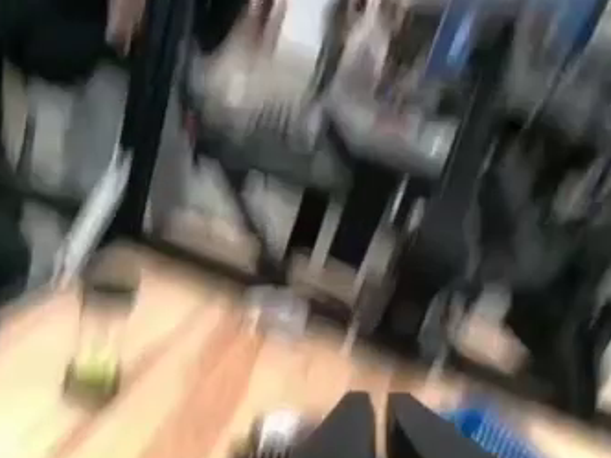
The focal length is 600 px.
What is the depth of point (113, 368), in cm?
50.3
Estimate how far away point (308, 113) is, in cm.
128.3
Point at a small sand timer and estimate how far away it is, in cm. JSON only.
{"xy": [107, 295], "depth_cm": 46.5}
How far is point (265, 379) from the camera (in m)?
0.60
